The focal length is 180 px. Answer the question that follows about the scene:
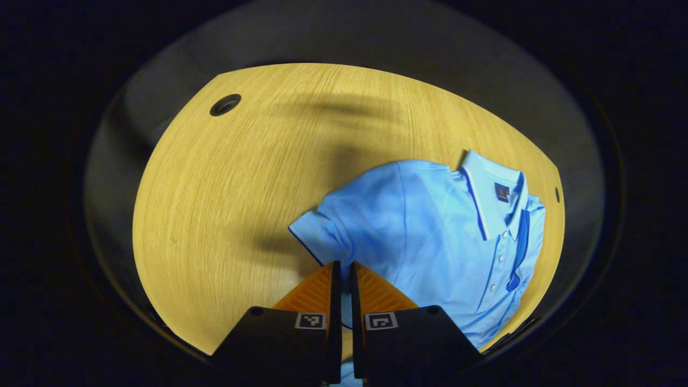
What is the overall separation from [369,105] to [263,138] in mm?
137

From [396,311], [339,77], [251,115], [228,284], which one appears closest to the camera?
[396,311]

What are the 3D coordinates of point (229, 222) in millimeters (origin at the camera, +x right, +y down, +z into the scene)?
(-111, 29, 141)

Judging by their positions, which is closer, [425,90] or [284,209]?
[284,209]

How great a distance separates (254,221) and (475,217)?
0.772ft

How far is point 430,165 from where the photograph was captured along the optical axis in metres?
0.167

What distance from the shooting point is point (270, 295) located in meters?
0.126

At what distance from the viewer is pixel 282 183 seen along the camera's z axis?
15.5cm

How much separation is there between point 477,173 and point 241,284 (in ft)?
0.980

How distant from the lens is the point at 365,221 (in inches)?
5.71

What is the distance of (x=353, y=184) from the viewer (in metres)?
0.157

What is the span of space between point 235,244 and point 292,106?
7.47 inches

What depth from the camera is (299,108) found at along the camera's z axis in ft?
0.591

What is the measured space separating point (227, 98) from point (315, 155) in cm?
20.6

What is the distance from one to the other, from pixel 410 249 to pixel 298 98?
0.239m

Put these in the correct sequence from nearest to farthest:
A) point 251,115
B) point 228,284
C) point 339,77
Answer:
point 228,284, point 251,115, point 339,77

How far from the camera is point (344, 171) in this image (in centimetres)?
16.2

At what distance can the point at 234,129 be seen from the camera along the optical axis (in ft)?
0.551

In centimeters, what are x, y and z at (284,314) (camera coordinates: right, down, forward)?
(-2.8, 6.5, 6.1)

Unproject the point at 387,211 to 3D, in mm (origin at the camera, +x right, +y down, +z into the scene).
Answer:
(39, 15, 148)

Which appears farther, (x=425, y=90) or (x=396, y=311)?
(x=425, y=90)

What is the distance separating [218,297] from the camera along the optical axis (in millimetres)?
117
